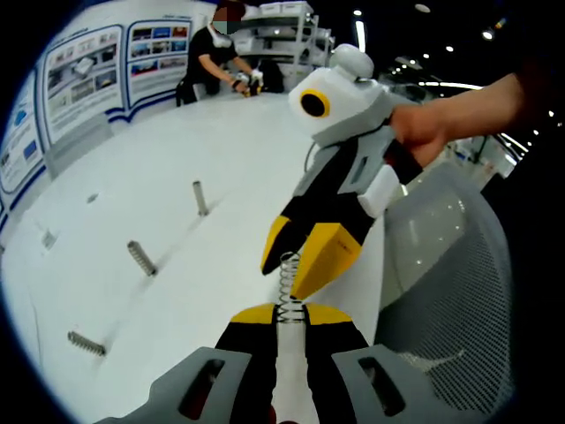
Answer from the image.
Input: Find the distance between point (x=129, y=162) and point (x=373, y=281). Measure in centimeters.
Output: Straight line: 62.6 cm.
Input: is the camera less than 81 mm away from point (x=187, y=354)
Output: no
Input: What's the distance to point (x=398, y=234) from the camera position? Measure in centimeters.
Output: Looks like 27.4 cm.
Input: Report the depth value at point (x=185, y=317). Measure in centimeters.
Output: About 15.8 cm.
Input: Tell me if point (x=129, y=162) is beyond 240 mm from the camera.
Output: yes
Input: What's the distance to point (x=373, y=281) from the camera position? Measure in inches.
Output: I'd estimate 8.4 in.
